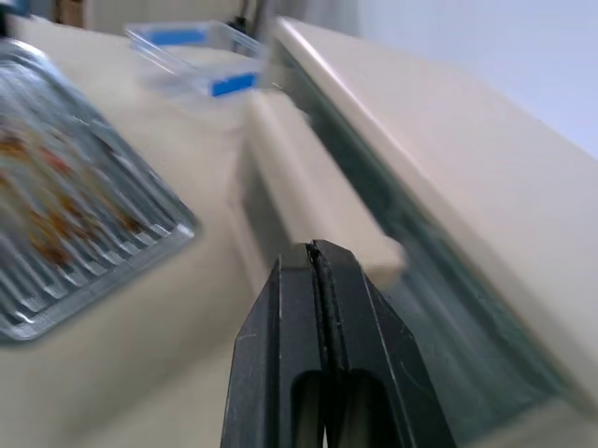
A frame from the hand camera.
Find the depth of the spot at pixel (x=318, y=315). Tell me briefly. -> Maybe 6.7 centimetres.
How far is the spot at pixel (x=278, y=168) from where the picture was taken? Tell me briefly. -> 19.9 centimetres from the camera.
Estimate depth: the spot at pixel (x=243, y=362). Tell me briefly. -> It's roughly 6.1 centimetres from the lens.
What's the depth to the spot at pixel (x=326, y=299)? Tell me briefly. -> 7.0 centimetres or so.
